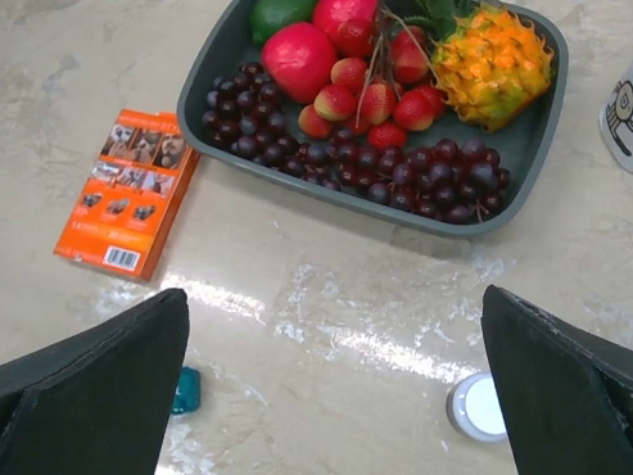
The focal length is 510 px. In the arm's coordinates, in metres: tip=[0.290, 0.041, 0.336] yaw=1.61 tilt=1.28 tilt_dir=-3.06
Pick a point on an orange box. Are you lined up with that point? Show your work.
Orange box: at (121, 217)
Where the gripper would land if lowered straight down: (378, 400)
Gap right in the image ≈ -0.252 m
Gap up in the image ≈ 0.173 m
Image right, in the arm's axes = (cos(yaw), sin(yaw)) = (cos(1.61), sin(1.61)) = (-0.039, 0.999)
Image up, in the arm's axes = (-sin(yaw), cos(yaw)) = (-0.999, -0.039)
Move = gap right × image right + gap up × image up = -0.252 × (-0.039, 0.999) + 0.173 × (-0.999, -0.039) = (-0.163, -0.258) m
New position = tip + move = (0.290, 0.041) + (-0.163, -0.258) = (0.127, -0.217) m
Distance to move = √((-0.163)² + (-0.258)²) = 0.305 m
Lined up (within 0.02 m)? 0.305 ≥ 0.02, so no
